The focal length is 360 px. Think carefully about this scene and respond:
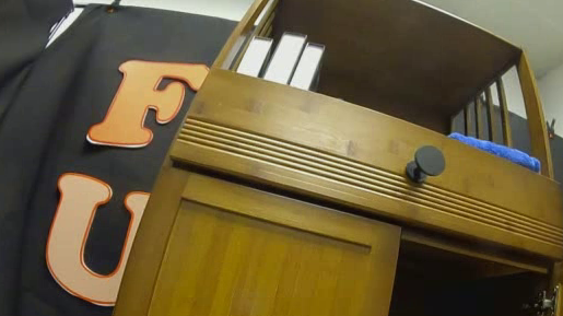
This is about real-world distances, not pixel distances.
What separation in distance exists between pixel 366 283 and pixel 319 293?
2.10 inches

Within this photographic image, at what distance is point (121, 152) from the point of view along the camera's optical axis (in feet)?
2.629

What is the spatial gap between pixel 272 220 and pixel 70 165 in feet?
2.192

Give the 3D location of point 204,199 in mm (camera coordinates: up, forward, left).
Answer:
(-47, 353, 80)

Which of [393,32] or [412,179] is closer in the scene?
[412,179]

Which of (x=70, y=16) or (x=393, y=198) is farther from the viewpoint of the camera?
(x=70, y=16)

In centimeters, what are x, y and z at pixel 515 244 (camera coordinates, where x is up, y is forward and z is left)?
(-11.8, 36.8, -30.4)

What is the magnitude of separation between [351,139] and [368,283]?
0.629 feet

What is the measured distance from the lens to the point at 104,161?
785 millimetres

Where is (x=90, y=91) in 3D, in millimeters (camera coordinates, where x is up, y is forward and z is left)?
(229, 865, 535)

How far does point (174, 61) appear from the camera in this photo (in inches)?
37.59

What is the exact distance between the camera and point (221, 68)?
18.78 inches

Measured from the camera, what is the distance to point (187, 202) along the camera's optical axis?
1.148 ft

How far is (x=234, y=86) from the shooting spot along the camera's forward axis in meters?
0.434

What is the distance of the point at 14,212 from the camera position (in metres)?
0.672

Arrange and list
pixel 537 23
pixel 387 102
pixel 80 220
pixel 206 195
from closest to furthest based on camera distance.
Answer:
pixel 206 195 < pixel 80 220 < pixel 387 102 < pixel 537 23

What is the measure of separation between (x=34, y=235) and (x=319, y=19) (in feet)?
2.991

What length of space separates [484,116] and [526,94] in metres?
0.218

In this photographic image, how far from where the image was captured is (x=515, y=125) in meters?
1.009

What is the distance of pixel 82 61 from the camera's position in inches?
35.79

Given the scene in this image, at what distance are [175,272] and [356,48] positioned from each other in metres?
0.753

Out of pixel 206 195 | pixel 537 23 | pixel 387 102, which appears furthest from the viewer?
pixel 537 23

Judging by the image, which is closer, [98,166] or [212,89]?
[212,89]
